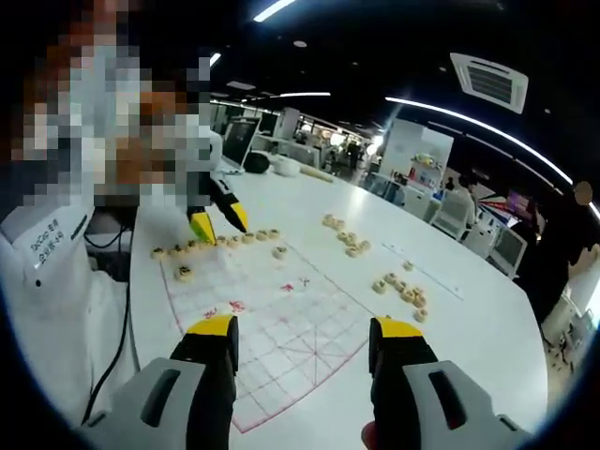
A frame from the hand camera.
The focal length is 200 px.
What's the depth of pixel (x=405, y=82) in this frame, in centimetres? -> About 257.7 centimetres
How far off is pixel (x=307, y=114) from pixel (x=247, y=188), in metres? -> About 5.230 metres
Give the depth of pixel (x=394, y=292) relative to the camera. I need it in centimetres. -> About 34.2 centimetres
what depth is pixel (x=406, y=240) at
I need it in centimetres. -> About 61.1 centimetres
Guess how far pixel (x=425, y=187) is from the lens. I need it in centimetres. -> About 340.2 centimetres
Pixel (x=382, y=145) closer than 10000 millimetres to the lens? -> Yes
